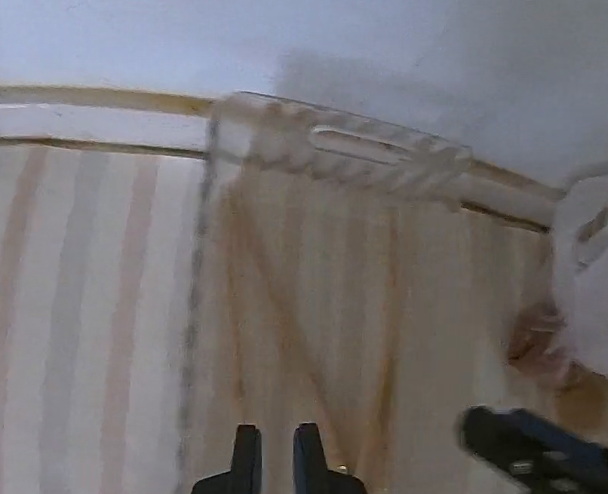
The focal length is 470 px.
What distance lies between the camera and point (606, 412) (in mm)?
302

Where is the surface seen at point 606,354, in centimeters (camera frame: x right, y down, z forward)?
(22.2, 6.8, 27.7)

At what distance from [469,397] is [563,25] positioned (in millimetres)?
259

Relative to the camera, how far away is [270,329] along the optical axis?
0.936 ft

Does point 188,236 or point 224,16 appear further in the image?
point 188,236

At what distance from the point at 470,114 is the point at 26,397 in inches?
12.79

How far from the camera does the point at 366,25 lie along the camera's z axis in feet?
0.691

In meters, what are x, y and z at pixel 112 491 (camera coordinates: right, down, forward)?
(-0.114, 0.143, 0.229)

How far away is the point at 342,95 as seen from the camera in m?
0.270

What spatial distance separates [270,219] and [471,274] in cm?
16.1

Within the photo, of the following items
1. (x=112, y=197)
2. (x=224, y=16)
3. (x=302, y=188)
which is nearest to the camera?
(x=224, y=16)

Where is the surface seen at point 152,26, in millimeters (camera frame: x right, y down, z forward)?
(-75, -117, 210)

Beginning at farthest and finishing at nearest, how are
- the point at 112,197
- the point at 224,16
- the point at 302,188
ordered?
1. the point at 302,188
2. the point at 112,197
3. the point at 224,16

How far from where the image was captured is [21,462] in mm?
217

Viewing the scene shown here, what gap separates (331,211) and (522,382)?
0.206 m

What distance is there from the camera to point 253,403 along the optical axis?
26.9cm

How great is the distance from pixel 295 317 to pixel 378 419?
0.089 meters

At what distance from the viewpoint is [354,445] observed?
280mm

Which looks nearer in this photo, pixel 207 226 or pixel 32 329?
pixel 32 329

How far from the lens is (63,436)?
230 millimetres

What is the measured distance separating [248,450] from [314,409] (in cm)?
18.9

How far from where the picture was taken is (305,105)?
27.3 cm
